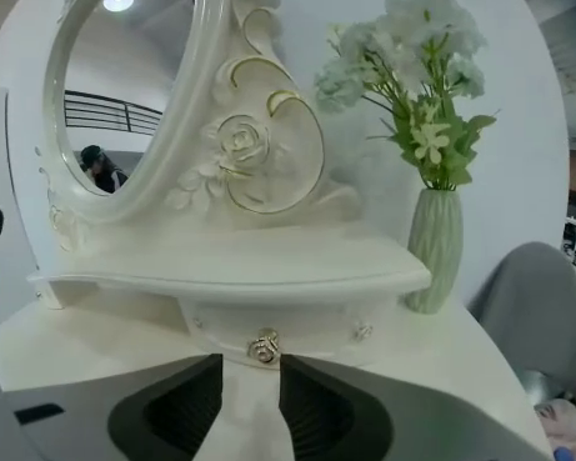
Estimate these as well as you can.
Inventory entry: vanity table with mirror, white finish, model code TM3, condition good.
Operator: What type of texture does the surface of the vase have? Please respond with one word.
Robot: Ribbed
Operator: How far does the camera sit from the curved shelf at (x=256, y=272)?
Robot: About 11.0 centimetres.
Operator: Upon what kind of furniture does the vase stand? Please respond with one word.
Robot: Dresser
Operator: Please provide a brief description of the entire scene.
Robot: A white, ornate vanity with an oval mirror and carved floral decoration occupies most of the view, and a green vase of pale artificial-looking flowers stands to the right. A grey chair is partly visible at the right edge, and a person wearing dark headwear is reflected in the mirror. Two dark gripper fingers extend into the view from the bottom.
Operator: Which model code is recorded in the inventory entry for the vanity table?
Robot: Model code TM3
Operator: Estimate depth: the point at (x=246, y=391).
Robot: About 11.8 centimetres.
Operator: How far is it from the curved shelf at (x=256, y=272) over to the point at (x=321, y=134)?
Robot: About 15.4 centimetres.
